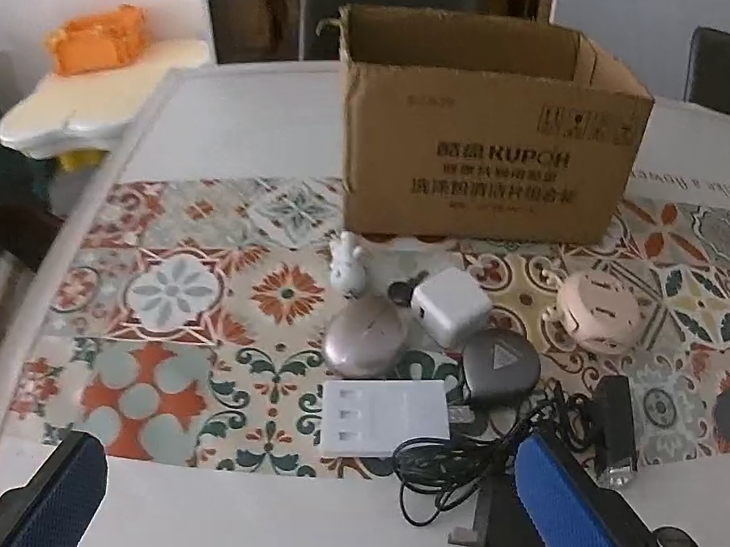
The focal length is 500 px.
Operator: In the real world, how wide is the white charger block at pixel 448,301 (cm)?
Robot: Looks like 4.9 centimetres.
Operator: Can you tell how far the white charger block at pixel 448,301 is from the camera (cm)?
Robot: Roughly 32.3 centimetres.
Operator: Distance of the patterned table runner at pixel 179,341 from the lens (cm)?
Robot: 34.6 centimetres, roughly.
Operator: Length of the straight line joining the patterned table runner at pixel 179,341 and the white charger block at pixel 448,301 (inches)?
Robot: roughly 7.5 inches
